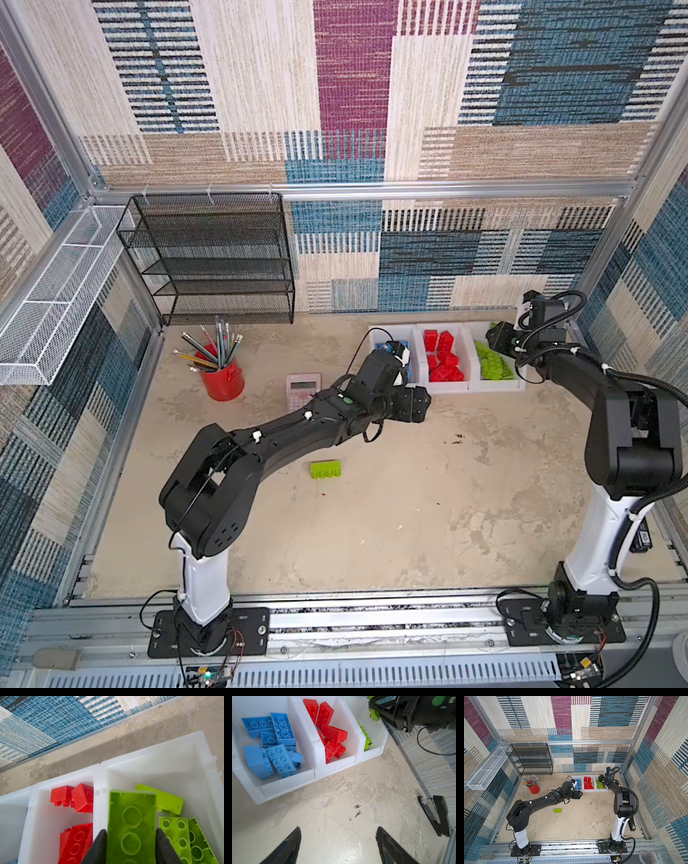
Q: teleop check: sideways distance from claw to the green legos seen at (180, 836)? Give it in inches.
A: 2.1 inches to the right.
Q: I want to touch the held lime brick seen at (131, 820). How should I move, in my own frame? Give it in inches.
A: 0.0 inches to the right, 0.7 inches up and 0.0 inches back.
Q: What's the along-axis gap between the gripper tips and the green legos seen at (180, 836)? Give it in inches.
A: 1.3 inches.
